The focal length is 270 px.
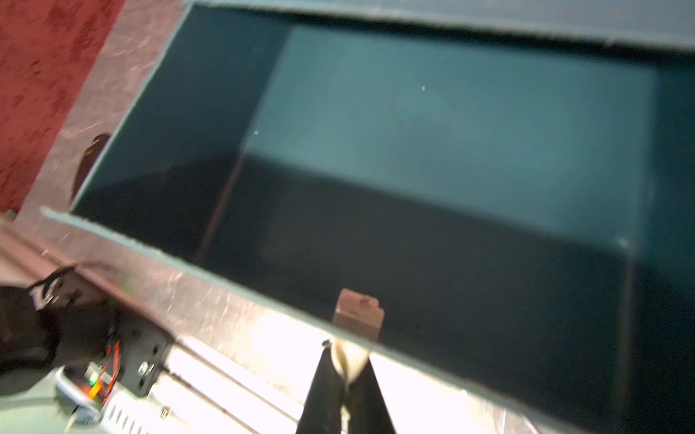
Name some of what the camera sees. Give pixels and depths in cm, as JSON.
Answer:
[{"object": "drawer handle", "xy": [353, 354], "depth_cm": 7.4}]

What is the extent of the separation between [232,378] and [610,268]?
33.4 cm

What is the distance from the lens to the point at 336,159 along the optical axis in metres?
0.131

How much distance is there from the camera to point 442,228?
0.121 m

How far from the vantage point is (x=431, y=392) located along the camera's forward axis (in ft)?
0.850

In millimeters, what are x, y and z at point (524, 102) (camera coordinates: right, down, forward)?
(75, -46, 117)

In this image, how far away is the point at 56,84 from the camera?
0.455 m

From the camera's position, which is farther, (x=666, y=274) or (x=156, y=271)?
(x=156, y=271)

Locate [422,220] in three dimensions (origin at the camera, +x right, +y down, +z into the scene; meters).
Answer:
(0.033, 0.001, 0.123)

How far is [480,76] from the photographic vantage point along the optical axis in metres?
0.121

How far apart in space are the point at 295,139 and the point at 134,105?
0.222 feet

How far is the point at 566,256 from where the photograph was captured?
112mm

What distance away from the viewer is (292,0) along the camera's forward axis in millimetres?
91

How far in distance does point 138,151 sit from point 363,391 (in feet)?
0.374

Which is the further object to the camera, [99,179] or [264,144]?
[264,144]

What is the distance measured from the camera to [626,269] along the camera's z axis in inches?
4.16

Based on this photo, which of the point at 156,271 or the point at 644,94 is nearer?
the point at 644,94

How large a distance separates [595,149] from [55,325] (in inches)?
17.34
